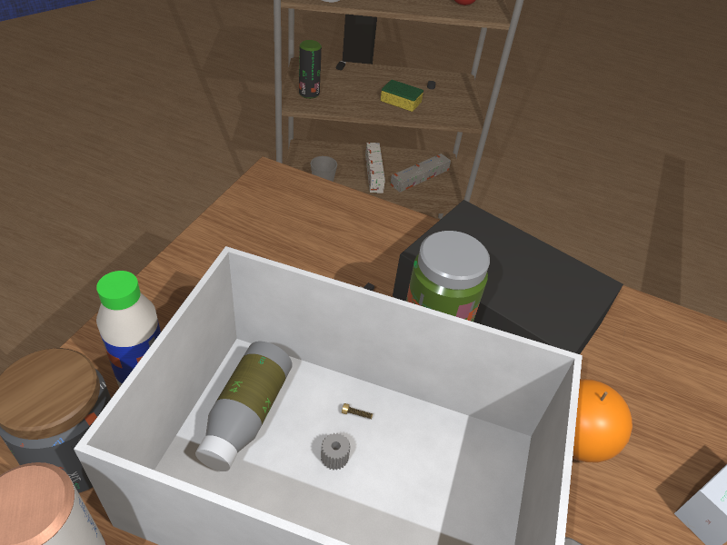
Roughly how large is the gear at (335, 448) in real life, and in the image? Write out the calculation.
Actual span ≈ 2.8 cm
Opposite edges: (335, 434), (335, 469)
Span in the image = 469 - 434 = 35 px
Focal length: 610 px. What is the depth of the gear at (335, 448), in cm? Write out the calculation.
Depth = focal length * actual span / span in the image = 610 * 2.8 / 35 = 48.8 cm
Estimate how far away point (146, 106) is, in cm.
244.9
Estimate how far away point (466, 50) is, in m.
3.063
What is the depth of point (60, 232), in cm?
191.0
